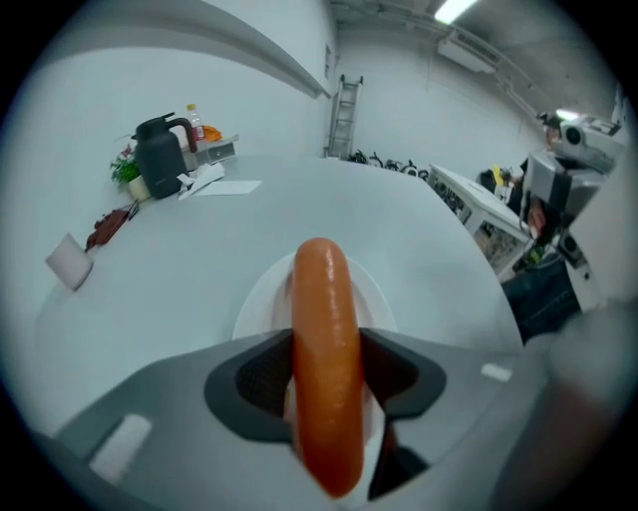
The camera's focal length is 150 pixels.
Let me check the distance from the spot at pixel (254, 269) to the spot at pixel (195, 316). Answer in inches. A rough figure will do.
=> Around 3 in.
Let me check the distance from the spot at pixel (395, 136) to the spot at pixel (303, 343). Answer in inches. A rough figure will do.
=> Around 141 in.
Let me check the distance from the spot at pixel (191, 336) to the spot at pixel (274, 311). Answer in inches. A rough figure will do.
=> Around 3 in.
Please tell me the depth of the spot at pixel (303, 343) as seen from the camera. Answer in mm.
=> Around 78 mm.
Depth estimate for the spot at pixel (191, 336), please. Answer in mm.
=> Around 97 mm.
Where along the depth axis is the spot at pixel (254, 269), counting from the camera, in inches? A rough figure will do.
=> Around 6 in.
